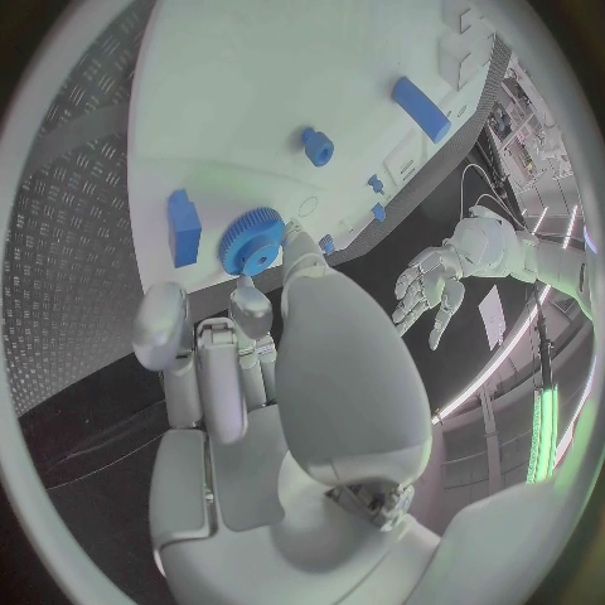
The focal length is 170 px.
[request] Can you estimate how wide the blue toothed gear at pixel (x=251, y=242) actually is?
(1) 12 centimeters
(2) 8 centimeters
(3) 4 centimeters
(4) 5 centimeters
[reply] (4)
[request] Out of the blue toothed gear at pixel (x=251, y=242) and the white task board at pixel (x=198, y=135), which one is the farther away?
(1) the white task board
(2) the blue toothed gear
[reply] (2)
[request] How far apart are the white task board at pixel (x=198, y=135) and the blue toothed gear at pixel (x=251, y=242) in real space, point to point?
(1) 4 centimeters
(2) 8 centimeters
(3) 37 centimeters
(4) 17 centimeters
[reply] (2)
